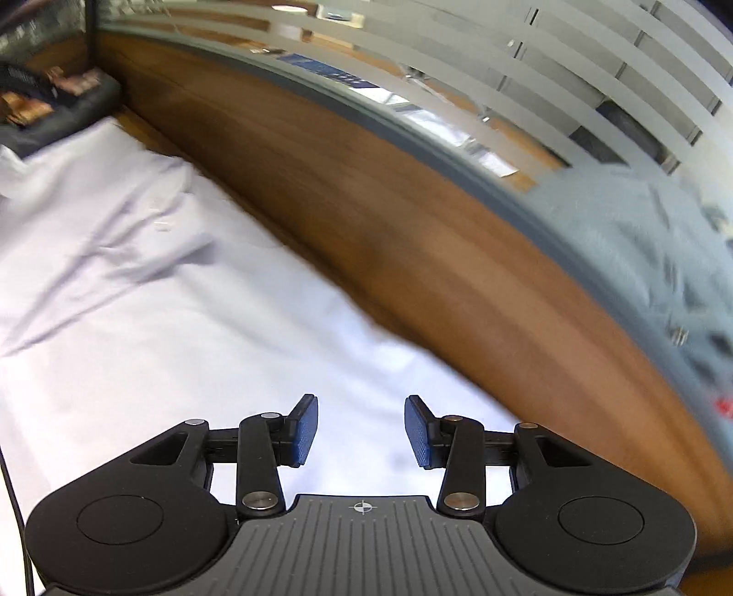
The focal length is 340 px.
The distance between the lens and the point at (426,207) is 0.18 metres.
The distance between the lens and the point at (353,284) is 0.26 metres.
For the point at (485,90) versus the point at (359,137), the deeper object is the point at (359,137).
